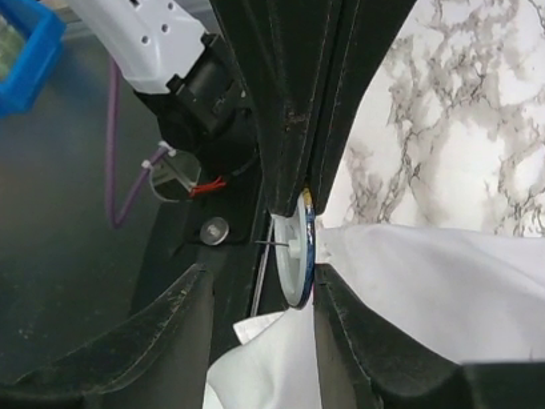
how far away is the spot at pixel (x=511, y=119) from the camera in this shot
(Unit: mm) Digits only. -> 453
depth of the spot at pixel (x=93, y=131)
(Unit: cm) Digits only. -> 66.6
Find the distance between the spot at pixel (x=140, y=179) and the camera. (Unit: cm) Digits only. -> 58.0
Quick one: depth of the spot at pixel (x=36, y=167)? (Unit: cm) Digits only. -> 67.4
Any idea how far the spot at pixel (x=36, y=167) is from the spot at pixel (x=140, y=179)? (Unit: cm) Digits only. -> 18.4
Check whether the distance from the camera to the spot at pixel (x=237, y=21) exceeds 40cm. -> Nope
